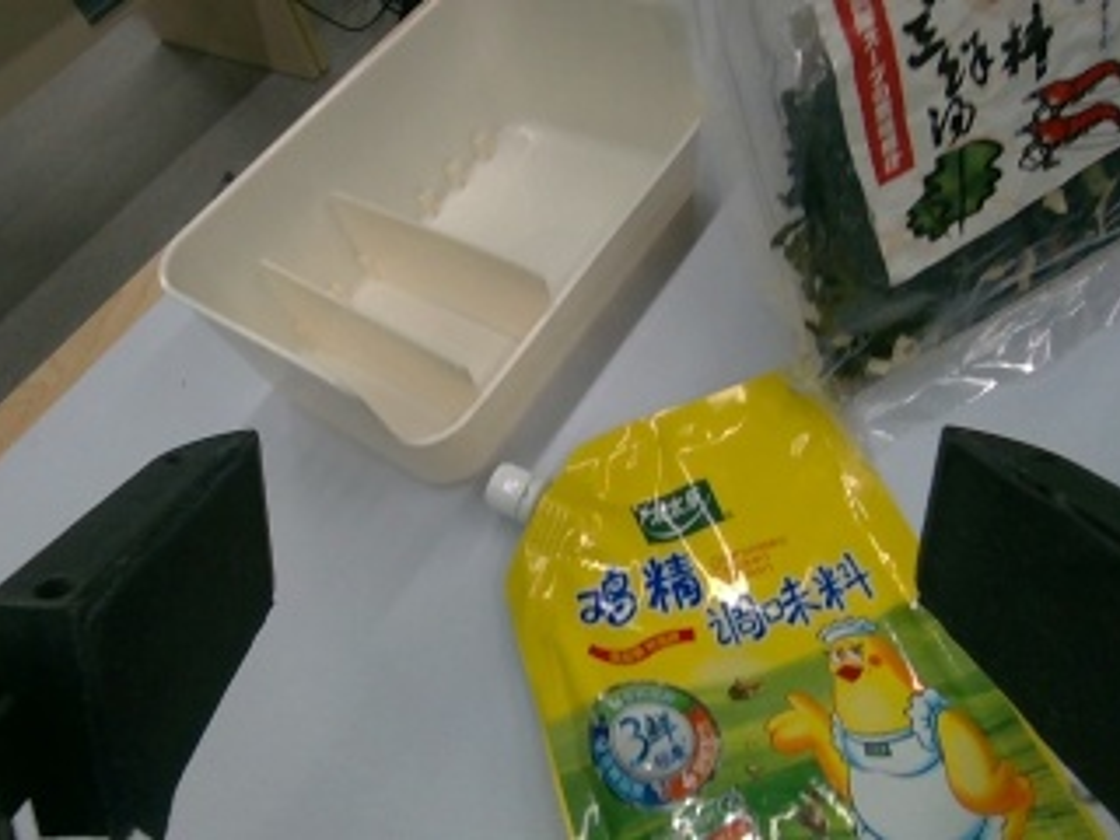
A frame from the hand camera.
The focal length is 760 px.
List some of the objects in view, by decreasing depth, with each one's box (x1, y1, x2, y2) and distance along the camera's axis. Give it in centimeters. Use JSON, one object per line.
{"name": "white plastic tray", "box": [161, 0, 700, 483], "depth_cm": 35.8}
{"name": "yellow seasoning pouch", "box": [508, 374, 1099, 840], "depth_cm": 27.1}

